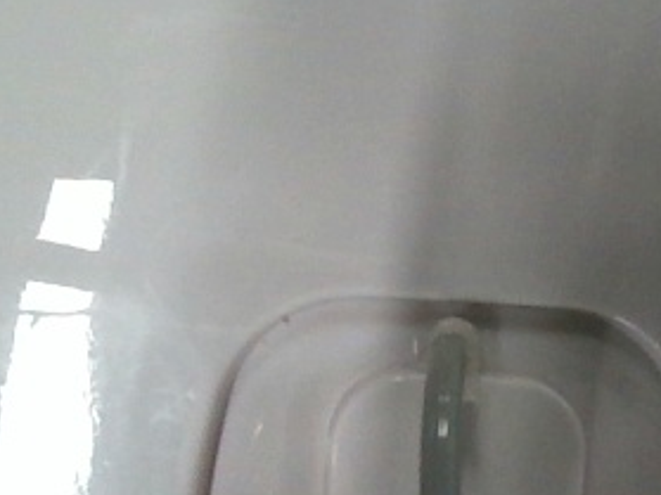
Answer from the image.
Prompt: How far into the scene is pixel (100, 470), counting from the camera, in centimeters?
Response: 20.3

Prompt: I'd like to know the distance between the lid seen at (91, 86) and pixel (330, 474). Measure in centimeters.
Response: 9.4

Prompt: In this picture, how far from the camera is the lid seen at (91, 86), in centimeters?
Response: 20.3

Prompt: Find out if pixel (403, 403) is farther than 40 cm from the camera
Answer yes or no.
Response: No

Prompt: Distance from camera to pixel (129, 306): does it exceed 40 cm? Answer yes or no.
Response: No

